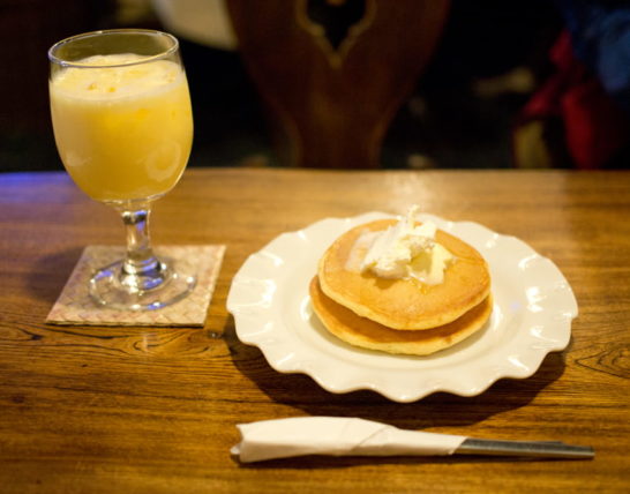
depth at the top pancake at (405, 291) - 60 centimeters.
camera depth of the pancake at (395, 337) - 59 centimeters.
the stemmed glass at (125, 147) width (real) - 8 centimeters.
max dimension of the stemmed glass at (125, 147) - 17 centimeters.
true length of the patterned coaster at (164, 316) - 11 centimeters.
